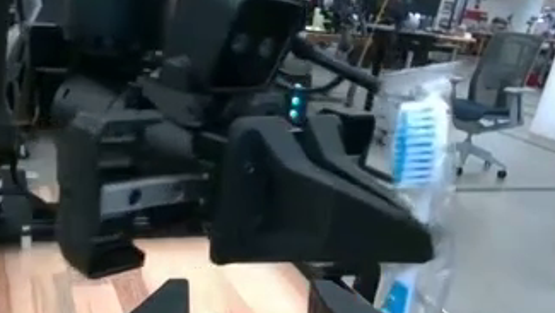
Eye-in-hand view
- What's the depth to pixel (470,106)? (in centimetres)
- The camera is separated from pixel (470,106) by 438.1 centimetres.
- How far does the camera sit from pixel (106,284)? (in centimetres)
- The z-distance from the camera to pixel (106,284) is 55.2 centimetres.
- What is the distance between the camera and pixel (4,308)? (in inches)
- The camera sees pixel (4,308) at a depth of 18.8 inches.
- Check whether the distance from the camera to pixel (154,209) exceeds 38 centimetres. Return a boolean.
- false
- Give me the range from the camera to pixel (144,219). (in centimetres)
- Pixel (144,219) lies at roughly 20.0 centimetres from the camera.
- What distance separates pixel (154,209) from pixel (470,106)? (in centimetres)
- The segment joining pixel (154,209) and pixel (470,106) has a length of 443.6 centimetres.
